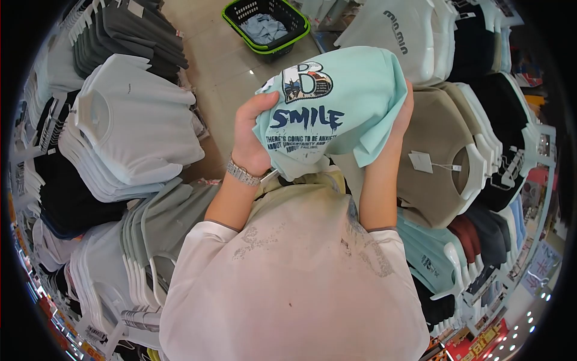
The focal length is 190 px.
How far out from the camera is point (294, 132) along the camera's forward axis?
7.47 inches

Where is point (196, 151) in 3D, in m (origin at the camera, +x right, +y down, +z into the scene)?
(-0.457, -0.148, 0.819)

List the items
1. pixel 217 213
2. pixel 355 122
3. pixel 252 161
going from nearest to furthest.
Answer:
pixel 355 122, pixel 252 161, pixel 217 213

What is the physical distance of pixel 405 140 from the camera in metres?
0.585

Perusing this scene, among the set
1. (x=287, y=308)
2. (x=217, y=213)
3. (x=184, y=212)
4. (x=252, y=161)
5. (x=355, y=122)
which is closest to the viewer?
(x=287, y=308)

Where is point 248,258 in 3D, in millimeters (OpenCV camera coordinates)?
(-56, 105, 231)

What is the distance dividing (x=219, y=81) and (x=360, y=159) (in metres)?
1.404

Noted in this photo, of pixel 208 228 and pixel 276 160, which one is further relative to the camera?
pixel 208 228

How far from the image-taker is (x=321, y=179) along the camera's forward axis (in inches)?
17.34

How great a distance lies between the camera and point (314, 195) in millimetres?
363

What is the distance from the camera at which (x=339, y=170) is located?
1.838 feet

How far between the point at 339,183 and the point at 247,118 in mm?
389

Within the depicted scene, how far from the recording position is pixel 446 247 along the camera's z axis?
18.70 inches

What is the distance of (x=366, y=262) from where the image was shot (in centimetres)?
25.8

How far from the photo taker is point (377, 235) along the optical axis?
1.095 ft

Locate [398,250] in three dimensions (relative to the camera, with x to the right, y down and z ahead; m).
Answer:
(0.209, 0.132, 0.293)

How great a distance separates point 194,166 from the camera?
187.0cm

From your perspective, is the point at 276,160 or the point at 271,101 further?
the point at 276,160

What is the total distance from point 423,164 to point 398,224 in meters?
0.572

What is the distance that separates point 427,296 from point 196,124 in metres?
1.842

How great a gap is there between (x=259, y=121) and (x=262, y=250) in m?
0.168

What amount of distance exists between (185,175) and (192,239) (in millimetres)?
1868

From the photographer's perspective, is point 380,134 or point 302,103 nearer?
point 302,103
